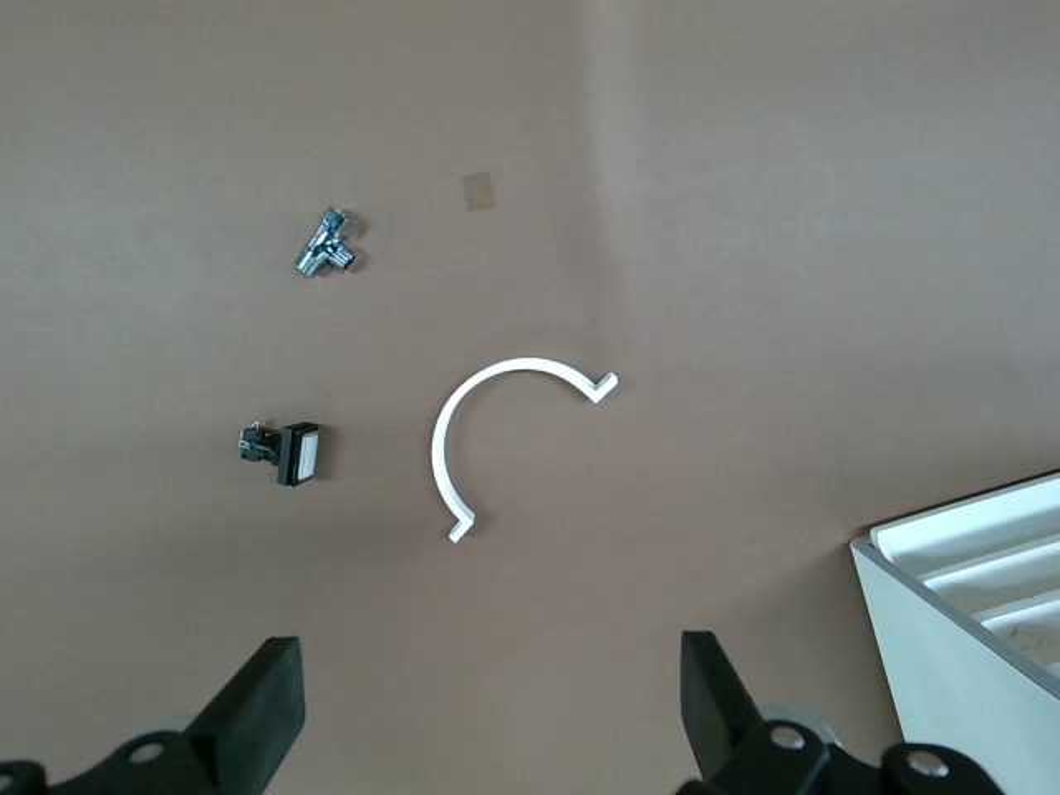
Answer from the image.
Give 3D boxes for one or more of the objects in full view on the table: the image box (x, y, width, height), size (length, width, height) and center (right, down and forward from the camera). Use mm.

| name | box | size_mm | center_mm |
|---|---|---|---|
| black electrical connector | [238, 422, 82, 65] | [64, 49, 29] | [-214, 45, 546] |
| white curved plastic part | [431, 358, 187, 185] | [196, 91, 17] | [-26, 24, 548] |

